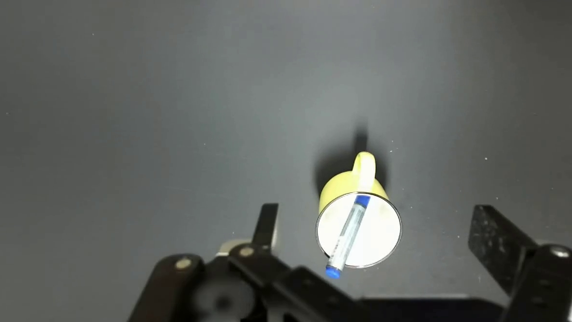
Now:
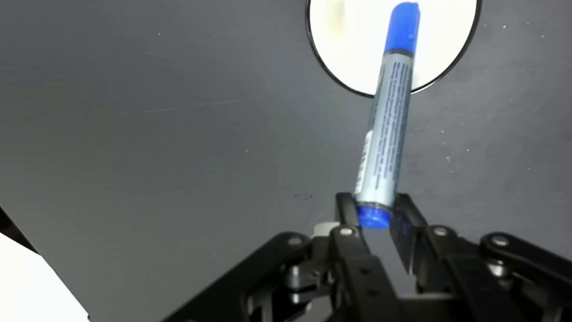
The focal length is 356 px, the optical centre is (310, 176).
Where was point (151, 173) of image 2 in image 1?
[146, 230]
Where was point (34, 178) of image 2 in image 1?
[26, 207]
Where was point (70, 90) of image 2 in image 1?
[110, 155]
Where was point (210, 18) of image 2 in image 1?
[246, 147]
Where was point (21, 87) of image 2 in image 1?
[65, 139]
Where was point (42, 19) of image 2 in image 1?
[117, 106]
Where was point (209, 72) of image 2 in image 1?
[230, 176]
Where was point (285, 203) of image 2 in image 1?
hidden
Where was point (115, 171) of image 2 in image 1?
[113, 221]
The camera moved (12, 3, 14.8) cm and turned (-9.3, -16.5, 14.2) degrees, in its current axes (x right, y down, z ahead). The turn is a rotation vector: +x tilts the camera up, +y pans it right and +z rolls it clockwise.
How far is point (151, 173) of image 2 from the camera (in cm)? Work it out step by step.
In image 1: (146, 230)
Lens distortion: small
Corrected for the turn = (146, 230) rotated by (9.3, 16.5, -14.2) degrees = (269, 193)
Shift in x = 269 - 151 = 118 px
Pixels from centre = 269 - 310 = -41 px
Depth = (focal length * move right - pixels from centre * move ahead) / shift = (356 * 12 - (-41) * 14.8) / 118 = (4272 - (-606.8)) / 118 = 4878.8 / 118 = 41.3 cm
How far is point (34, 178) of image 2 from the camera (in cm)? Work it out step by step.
In image 1: (26, 207)
Lens distortion: small
Corrected for the turn = (26, 207) rotated by (9.3, 16.5, -14.2) degrees = (174, 195)
Shift in x = 174 - 34 = 140 px
Pixels from centre = 174 - 310 = -136 px
Depth = (focal length * move right - pixels from centre * move ahead) / shift = (356 * 12 - (-136) * 14.8) / 140 = (4272 - (-2012.8)) / 140 = 6284.8 / 140 = 44.9 cm
